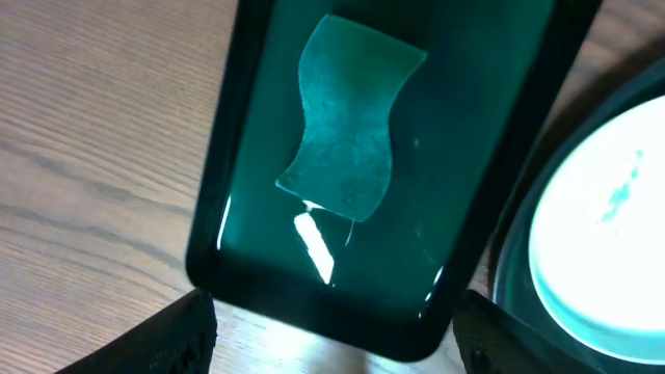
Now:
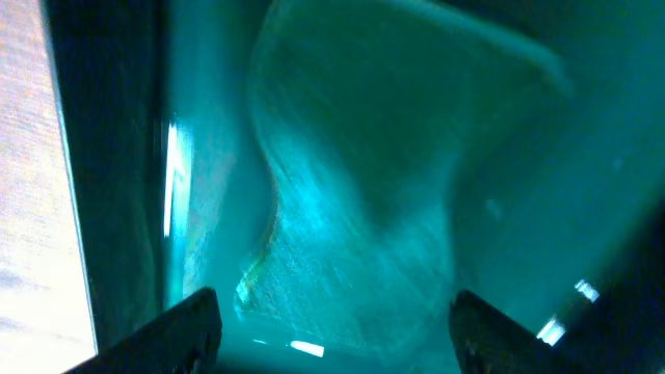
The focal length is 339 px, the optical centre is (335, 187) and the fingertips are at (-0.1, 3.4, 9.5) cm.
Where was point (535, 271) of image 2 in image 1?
[443, 184]
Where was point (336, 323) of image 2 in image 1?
[329, 191]
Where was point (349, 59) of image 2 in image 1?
[341, 50]
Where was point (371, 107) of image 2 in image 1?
[349, 71]
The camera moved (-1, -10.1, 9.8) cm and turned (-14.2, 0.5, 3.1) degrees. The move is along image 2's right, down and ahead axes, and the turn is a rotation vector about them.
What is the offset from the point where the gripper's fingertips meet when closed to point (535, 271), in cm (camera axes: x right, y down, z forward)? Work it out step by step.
Match in image 1: (443, 184)
Lens distortion: small
With the camera's turn undone = (443, 184) rotated by (14.2, -0.5, -3.1) degrees = (441, 92)
Shift in y = 92 - 271 = -179 px
Pixels from centre = 92 - 187 = -95 px
Depth = (focal length · move down - pixels from centre · move ahead) / shift = (339 · (-10.1) - (-95) · 9.8) / (-179) = (-3423.9 - (-931)) / (-179) = -2492.9 / (-179) = 13.9 cm
Right of the camera = (x - centre x) · depth / focal length = (535 - 335) · 13.9 / 339 = 8.2 cm
Down from the camera = (y - centre y) · depth / focal length = (271 - 187) · 13.9 / 339 = 3.4 cm
From the fingertips = (right, down, depth) - fingertips = (8.2, 3.4, 13.9) - (-0.1, 3.4, 9.5) = (8.3, 0.0, 4.4) cm
Is that point where the fingertips would close? no
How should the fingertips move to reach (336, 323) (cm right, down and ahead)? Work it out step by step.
Match in image 1: (329, 191)
Lens distortion: small
With the camera's turn undone = (329, 191) rotated by (14.2, -0.5, -3.1) degrees = (324, 106)
Shift in y = 106 - 323 = -217 px
Pixels from centre = 106 - 187 = -81 px
Depth = (focal length · move down - pixels from centre · move ahead) / shift = (339 · (-10.1) - (-81) · 9.8) / (-217) = (-3423.9 - (-793.8)) / (-217) = -2630.1 / (-217) = 12.1 cm
Right of the camera = (x - centre x) · depth / focal length = (336 - 335) · 12.1 / 339 = 0.0 cm
Down from the camera = (y - centre y) · depth / focal length = (323 - 187) · 12.1 / 339 = 4.9 cm
From the fingertips = (right, down, depth) - fingertips = (0.0, 4.9, 12.1) - (-0.1, 3.4, 9.5) = (0.1, 1.5, 2.6) cm
Is that point where the fingertips would close? no
